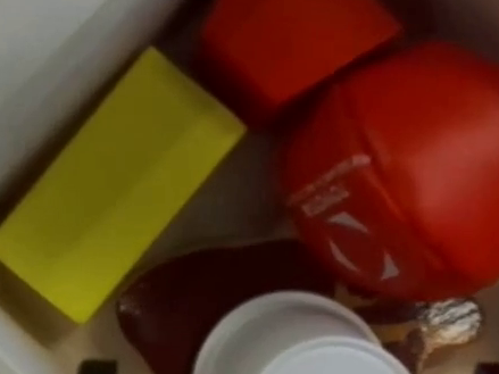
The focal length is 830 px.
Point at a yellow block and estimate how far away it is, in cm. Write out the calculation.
Position in the image: (141, 156)
Edge pixels: (32, 286), (198, 86)
Span in the image = √((198 - 32)² + (286 - 86)²) = 260 px
True span ≈ 6.0 cm
Depth = focal length × true span / span in the image = 830 × 6.0 / 260 = 19.2 cm
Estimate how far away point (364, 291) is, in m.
0.206
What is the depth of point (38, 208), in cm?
19.1
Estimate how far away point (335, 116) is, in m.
0.178
